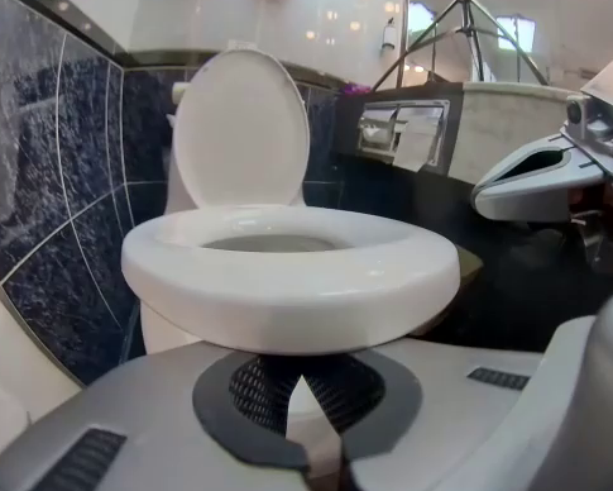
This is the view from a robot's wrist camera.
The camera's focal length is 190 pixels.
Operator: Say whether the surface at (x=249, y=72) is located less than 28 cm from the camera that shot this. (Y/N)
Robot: N
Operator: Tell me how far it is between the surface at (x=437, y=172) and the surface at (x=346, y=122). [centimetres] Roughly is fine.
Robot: 42 cm
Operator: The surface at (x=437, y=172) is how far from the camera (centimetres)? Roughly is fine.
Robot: 40 cm
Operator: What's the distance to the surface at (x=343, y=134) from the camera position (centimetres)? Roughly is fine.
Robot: 68 cm
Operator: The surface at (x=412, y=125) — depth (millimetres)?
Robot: 414 mm
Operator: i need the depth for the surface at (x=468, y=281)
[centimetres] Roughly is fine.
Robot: 55 cm
